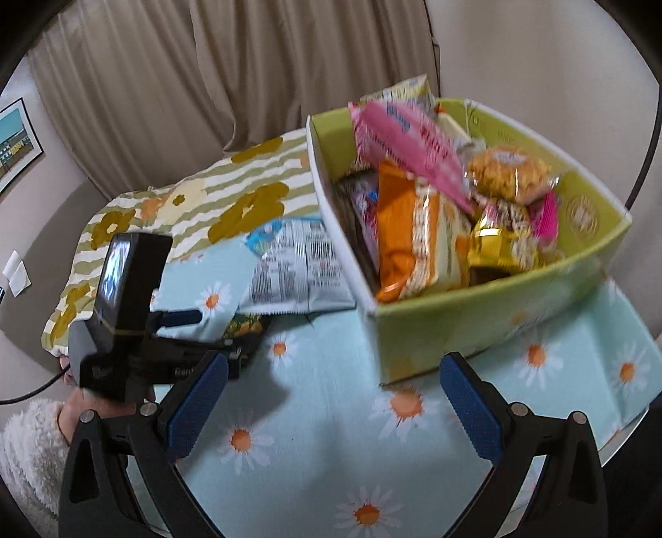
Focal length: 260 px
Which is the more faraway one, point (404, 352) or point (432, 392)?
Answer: Point (432, 392).
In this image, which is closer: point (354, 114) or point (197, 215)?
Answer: Point (354, 114).
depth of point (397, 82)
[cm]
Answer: 103.2 centimetres.
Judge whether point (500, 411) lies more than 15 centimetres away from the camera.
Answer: Nope.
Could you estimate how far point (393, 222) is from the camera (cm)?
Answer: 17.0 centimetres.
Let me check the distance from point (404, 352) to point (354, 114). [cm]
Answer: 21.2 centimetres.
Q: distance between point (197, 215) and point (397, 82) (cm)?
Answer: 122.9 centimetres.
